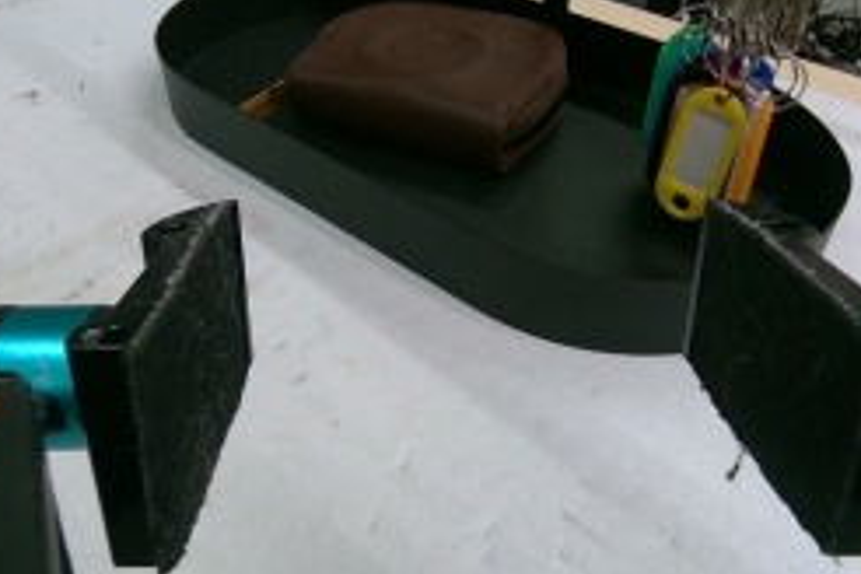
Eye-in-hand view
Prompt: How wide do my fingers need to spread to hold the tags? Tell me briefly.
Response: A gripper closing on the tags needs an opening of about 2.2 cm.

Prompt: What is the longest dimension of the tags? Tell me briefly.
Response: In the real world, the longest dimension of the tags is about 4.7 cm.

Prompt: What is the depth value of the pouch? Tell me briefly.
Response: The pouch is at a depth of 30.4 cm.

